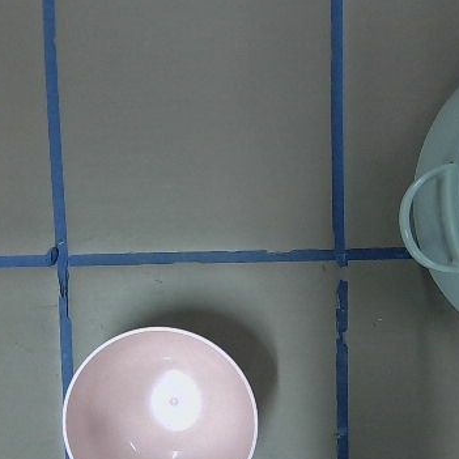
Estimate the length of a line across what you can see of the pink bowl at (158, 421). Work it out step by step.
Actual size ≈ 14.8 cm
Edges: (63, 422), (256, 422)
Size in the image = 256 - 63 = 193 px
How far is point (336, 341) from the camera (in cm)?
52.6
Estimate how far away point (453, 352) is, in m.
0.527
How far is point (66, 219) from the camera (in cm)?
51.7
